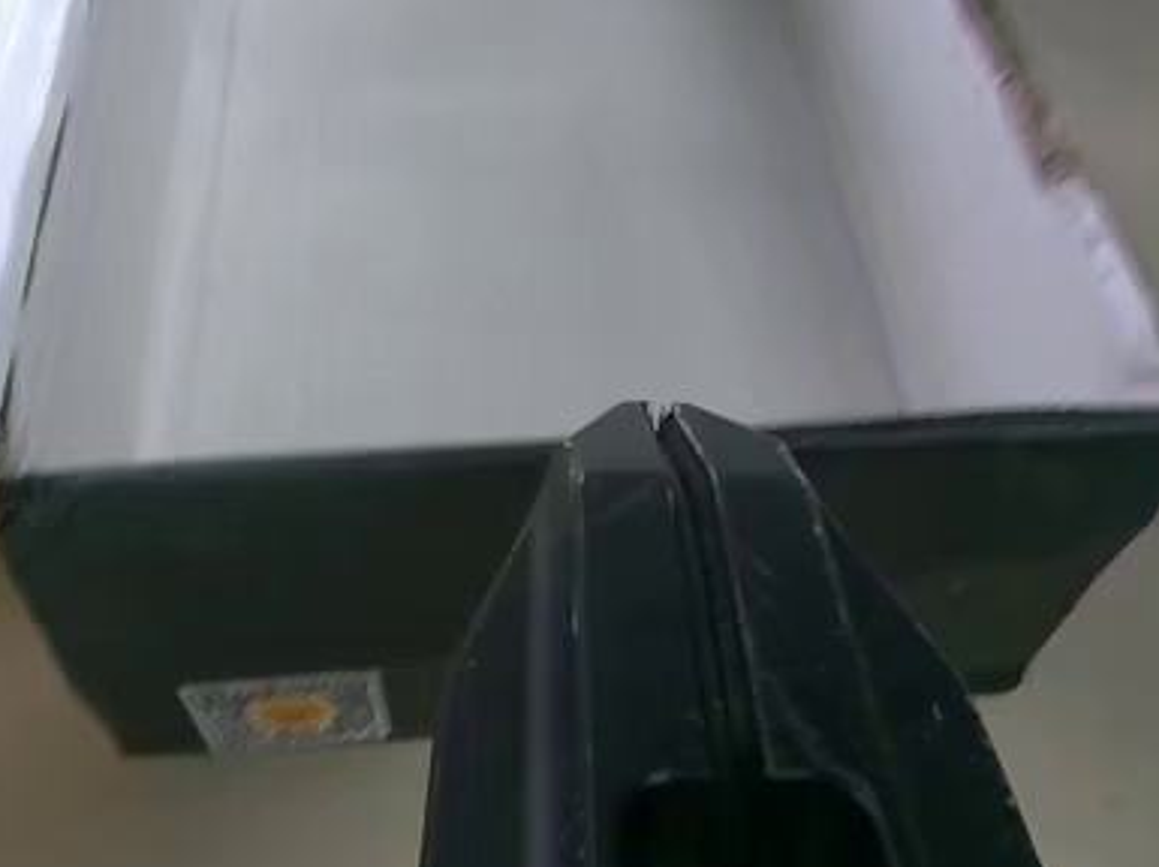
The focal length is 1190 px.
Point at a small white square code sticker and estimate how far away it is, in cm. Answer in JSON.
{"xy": [296, 711], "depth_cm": 15.8}
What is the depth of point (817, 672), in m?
0.06
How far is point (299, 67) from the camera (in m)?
0.24
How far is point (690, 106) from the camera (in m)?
0.24
